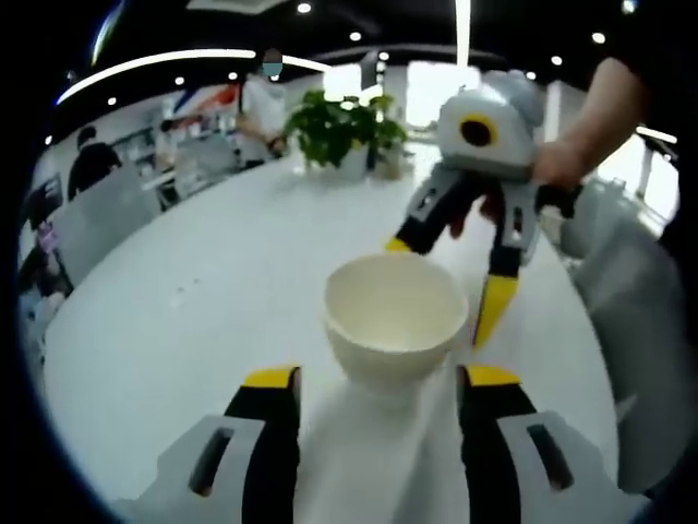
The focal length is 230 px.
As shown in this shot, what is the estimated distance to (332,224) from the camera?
0.436m

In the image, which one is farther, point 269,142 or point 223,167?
point 223,167

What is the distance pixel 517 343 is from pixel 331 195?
1.724 ft

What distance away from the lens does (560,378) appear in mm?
168

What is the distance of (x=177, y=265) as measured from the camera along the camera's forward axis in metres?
0.323

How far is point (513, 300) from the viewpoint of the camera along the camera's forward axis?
267mm

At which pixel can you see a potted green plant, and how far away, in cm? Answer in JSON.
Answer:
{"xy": [344, 131], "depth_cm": 55.9}

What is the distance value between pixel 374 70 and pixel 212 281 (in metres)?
2.055

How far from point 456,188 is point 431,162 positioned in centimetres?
96.9

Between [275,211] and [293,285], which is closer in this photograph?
[293,285]

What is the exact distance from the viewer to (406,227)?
18.0cm

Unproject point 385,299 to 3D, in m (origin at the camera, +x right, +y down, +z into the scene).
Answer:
(0.008, 0.020, 0.152)

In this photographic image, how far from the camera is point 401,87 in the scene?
3841 mm

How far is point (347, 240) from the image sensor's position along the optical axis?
38.3 centimetres

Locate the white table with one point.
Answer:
(164,328)

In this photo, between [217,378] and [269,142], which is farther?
[269,142]

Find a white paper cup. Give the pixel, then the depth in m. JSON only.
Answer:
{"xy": [393, 311], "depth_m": 0.153}

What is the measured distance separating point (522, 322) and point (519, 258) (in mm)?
151

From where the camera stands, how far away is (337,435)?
147mm

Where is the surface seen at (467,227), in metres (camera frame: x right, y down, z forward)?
(0.186, -0.082, 0.434)
